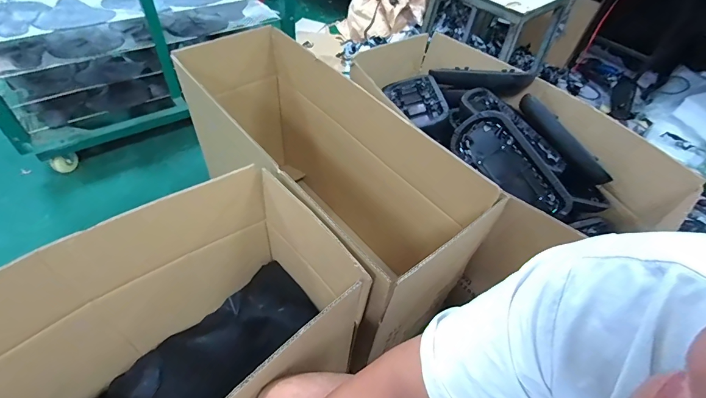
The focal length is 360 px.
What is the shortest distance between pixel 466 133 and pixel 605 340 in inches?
25.06

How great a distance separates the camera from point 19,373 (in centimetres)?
63.1

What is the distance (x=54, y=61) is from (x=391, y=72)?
3.631 ft

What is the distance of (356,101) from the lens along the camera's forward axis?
0.880 metres

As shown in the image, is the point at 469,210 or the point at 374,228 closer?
the point at 469,210

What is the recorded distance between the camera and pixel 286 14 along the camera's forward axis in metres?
1.479

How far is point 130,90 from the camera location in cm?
137.8

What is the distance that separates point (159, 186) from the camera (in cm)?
130.2

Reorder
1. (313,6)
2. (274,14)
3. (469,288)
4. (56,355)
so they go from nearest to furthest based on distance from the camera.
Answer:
(56,355)
(469,288)
(274,14)
(313,6)

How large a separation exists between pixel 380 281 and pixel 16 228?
1.198 m

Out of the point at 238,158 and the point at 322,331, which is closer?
the point at 322,331

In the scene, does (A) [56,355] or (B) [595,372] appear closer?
(B) [595,372]

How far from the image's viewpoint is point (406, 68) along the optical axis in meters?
1.150

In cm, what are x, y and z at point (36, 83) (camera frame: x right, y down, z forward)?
(-109.1, -39.7, 124.7)

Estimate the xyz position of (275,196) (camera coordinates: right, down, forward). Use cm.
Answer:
(-14.0, -0.4, 65.3)

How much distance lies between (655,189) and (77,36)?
5.683 ft

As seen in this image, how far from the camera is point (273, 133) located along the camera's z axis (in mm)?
1197

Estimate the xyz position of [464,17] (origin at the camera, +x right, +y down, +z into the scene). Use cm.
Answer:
(55.9, -91.2, 181.7)

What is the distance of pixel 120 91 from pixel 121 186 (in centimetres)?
37.2

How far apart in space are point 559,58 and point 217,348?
1.881 metres

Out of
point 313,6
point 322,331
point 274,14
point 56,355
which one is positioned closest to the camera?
point 322,331

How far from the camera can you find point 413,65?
1.137m

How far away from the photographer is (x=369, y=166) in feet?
3.233
